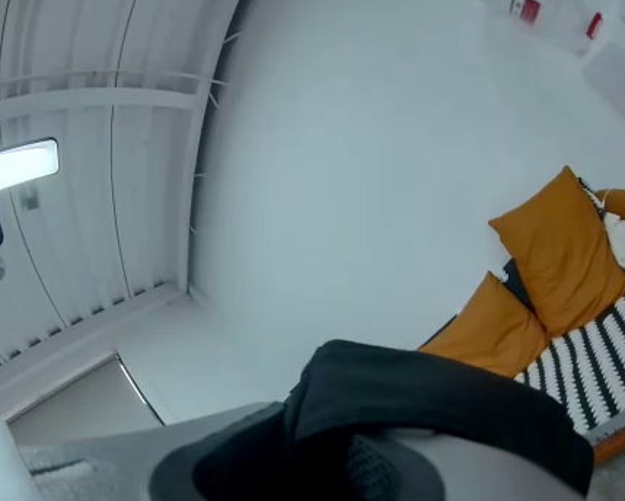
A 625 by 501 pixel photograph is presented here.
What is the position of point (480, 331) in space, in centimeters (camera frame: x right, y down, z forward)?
(73.3, 31.5, 78.4)

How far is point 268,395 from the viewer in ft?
6.348

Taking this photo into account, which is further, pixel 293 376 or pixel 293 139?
pixel 293 376

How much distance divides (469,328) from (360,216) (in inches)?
31.26

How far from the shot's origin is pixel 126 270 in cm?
192.0

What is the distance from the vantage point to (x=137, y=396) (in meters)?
1.554

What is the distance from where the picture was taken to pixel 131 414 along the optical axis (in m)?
1.400

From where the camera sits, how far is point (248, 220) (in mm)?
1774

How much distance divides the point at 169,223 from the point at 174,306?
3.405 ft

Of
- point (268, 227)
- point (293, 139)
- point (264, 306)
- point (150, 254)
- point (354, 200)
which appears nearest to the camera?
point (354, 200)

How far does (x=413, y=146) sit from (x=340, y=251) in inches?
27.49

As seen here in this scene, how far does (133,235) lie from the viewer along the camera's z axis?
1.839m

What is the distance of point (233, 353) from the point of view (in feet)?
7.178

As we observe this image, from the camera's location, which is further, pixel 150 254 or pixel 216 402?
pixel 150 254

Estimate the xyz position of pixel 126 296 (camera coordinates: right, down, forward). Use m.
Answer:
(-2.152, 0.432, 2.036)

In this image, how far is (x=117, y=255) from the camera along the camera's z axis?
177.2cm

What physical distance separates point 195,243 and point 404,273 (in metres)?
2.187
